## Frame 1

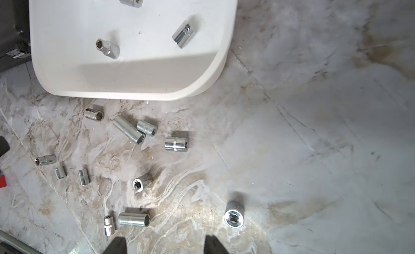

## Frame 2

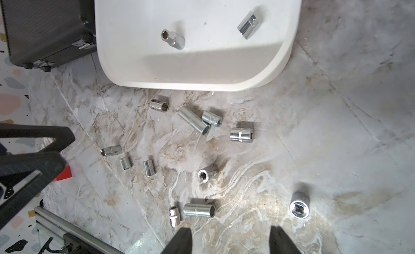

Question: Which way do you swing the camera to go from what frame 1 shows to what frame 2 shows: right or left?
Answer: Left

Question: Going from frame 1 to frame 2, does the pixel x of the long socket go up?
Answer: Yes

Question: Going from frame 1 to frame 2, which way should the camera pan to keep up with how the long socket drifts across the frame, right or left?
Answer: Right

